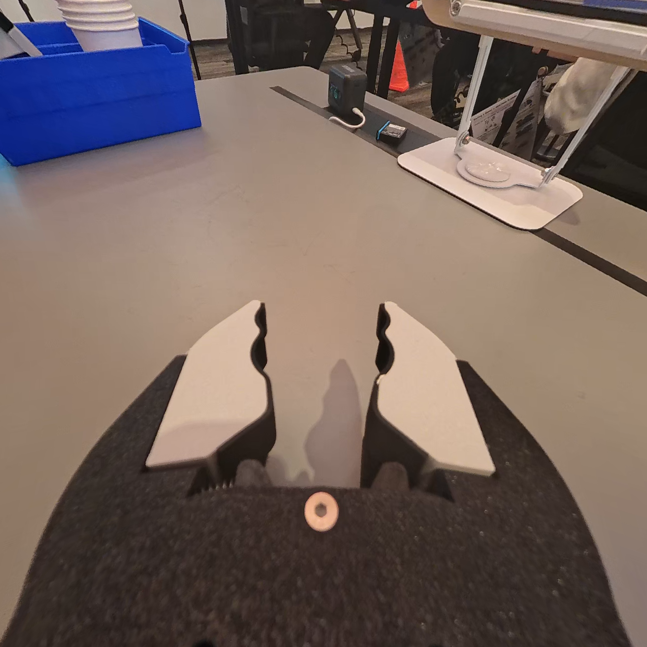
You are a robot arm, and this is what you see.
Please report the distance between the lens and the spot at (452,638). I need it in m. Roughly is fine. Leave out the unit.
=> 0.04
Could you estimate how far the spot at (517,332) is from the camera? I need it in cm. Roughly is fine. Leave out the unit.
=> 24
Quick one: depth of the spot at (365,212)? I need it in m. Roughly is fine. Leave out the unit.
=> 0.34
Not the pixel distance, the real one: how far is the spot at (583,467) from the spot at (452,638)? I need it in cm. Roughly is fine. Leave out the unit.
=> 21
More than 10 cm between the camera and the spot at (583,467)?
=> yep
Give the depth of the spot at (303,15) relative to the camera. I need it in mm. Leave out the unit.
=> 1875
